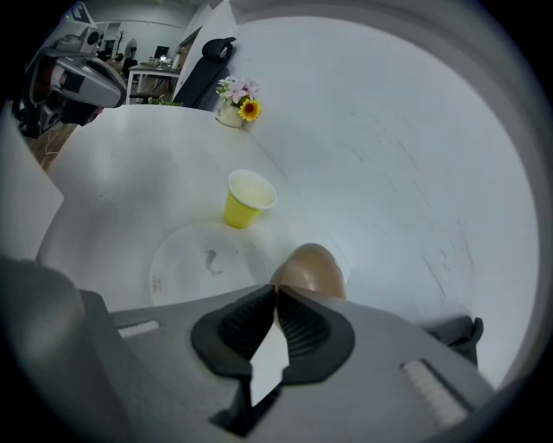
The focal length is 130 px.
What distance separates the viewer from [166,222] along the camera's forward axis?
152 mm

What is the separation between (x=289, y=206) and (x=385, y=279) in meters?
0.329

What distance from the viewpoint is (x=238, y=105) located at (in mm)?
357

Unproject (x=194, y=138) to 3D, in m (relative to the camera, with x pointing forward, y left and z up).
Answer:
(0.284, 0.223, 0.218)

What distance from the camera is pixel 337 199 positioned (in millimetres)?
325

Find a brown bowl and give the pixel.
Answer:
(311, 268)

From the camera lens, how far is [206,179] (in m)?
0.235

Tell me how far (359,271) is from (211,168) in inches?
18.12

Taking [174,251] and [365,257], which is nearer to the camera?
[174,251]

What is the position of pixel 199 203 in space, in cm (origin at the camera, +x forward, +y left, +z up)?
(19.9, 13.1, 2.7)

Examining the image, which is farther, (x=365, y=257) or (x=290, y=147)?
(x=290, y=147)

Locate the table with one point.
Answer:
(130, 173)

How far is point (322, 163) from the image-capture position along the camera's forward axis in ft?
1.072

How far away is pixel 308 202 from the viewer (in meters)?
0.383

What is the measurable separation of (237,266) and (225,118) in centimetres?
52.0

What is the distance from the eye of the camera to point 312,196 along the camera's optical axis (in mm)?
371

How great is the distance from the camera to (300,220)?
12.79 inches

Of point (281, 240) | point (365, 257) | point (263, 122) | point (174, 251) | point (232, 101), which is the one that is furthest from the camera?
point (263, 122)

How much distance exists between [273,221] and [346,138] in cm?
27.2
